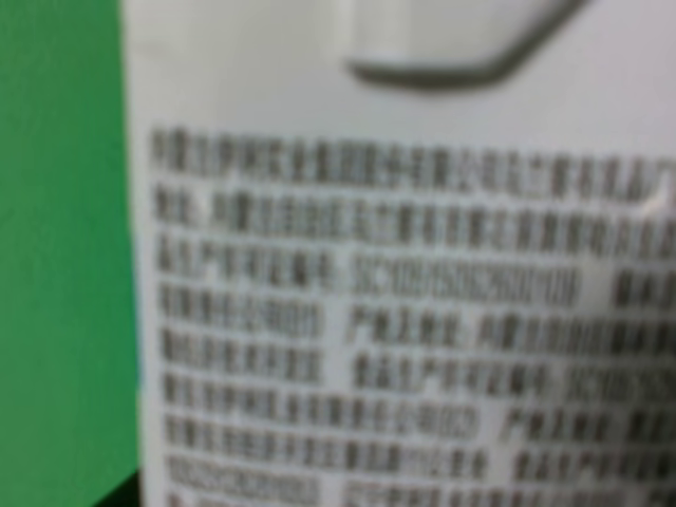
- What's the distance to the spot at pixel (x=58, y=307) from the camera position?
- About 149 millimetres.
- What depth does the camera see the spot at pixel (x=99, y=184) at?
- About 154 millimetres.
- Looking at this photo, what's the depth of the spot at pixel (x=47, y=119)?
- About 158 millimetres.
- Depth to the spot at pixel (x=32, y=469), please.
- About 144 millimetres.
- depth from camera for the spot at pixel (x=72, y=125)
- About 157 millimetres.
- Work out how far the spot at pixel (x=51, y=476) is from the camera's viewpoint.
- About 144 millimetres.
